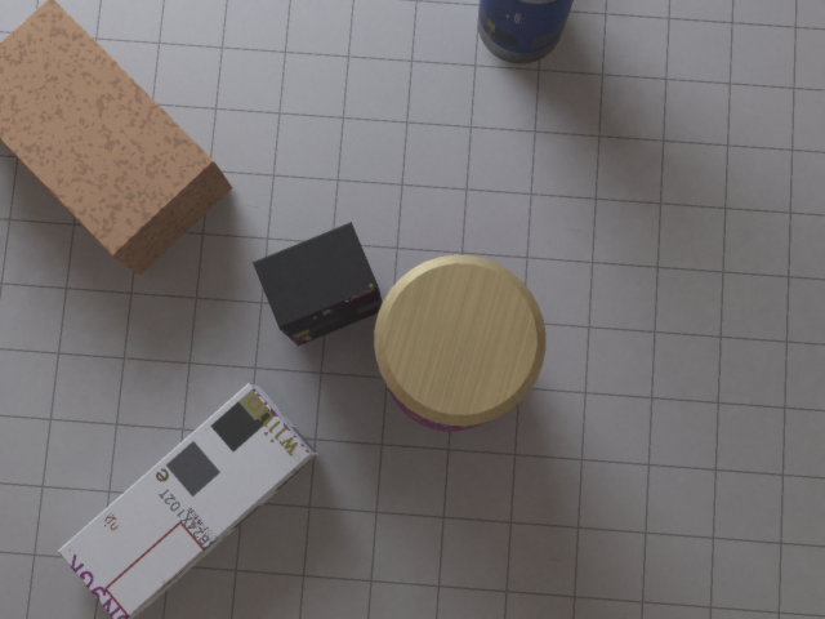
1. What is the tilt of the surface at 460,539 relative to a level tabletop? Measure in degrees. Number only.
0
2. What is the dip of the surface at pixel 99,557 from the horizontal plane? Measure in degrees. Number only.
0
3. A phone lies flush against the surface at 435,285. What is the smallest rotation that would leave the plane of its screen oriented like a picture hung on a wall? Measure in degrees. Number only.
90
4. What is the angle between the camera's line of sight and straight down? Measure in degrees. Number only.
8
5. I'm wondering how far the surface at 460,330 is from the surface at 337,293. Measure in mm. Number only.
73
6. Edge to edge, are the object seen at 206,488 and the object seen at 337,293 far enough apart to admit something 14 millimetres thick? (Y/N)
Y
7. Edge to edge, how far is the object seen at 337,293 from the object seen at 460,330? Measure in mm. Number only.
9
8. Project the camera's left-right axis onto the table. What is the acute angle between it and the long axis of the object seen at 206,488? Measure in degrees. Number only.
42
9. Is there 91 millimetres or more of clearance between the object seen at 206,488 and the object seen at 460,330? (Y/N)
N
